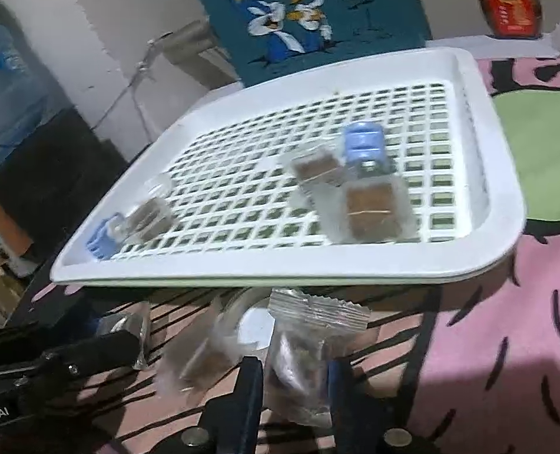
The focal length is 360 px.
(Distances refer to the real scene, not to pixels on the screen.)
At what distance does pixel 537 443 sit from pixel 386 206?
0.374ft

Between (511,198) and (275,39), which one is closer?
(511,198)

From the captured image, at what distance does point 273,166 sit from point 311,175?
0.239 ft

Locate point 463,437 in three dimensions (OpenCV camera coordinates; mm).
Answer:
(61, 68, 94)

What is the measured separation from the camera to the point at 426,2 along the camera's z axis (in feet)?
1.380

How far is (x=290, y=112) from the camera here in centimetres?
33.6

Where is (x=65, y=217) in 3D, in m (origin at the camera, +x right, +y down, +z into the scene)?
(-0.337, -0.025, 0.500)

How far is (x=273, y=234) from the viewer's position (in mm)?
198

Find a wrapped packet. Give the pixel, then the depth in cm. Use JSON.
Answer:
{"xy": [307, 350], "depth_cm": 13.1}

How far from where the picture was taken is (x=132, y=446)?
144mm

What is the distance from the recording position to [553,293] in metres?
0.114

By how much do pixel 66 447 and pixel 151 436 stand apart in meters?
0.073

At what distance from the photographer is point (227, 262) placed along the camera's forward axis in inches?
6.07

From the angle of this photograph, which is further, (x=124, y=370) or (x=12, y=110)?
(x=12, y=110)

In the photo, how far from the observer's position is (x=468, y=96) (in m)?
0.189

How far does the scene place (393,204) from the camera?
15.3 cm

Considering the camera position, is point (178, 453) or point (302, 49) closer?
point (178, 453)

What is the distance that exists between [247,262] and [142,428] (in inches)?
3.95
